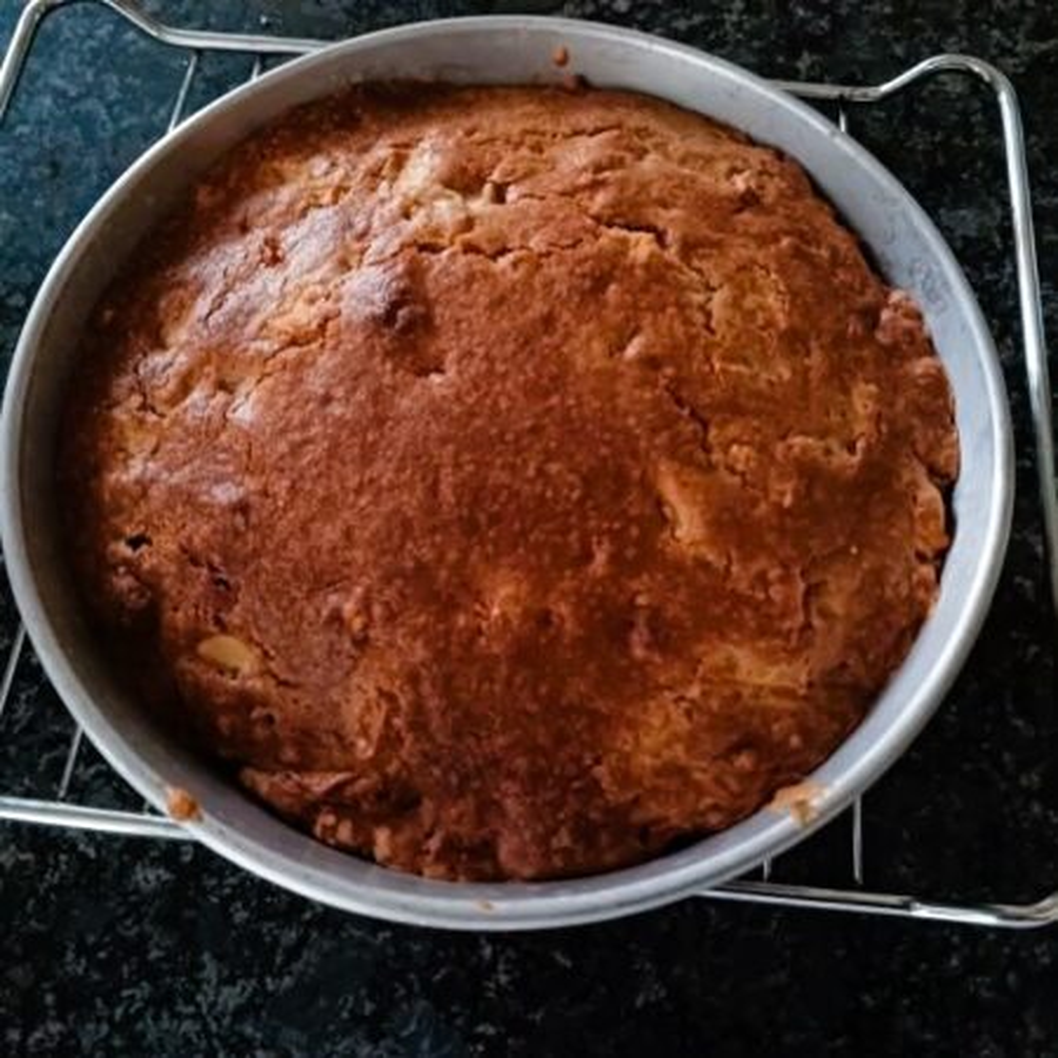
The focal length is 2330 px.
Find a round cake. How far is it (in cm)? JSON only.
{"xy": [504, 473], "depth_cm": 57.0}
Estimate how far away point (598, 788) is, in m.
0.569
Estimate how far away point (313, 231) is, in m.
0.613
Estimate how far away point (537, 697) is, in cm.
56.5
